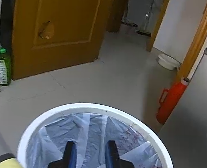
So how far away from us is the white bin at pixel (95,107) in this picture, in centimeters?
Close to 34.3 centimeters.
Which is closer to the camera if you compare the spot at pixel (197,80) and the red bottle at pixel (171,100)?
That's the spot at pixel (197,80).
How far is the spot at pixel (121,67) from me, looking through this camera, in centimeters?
Roughly 173.6 centimeters.
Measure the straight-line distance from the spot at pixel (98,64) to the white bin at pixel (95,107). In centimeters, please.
Around 132.4 centimeters, point to point.
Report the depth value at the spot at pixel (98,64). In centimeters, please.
It's roughly 164.7 centimeters from the lens.
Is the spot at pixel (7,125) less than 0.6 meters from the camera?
Nope.
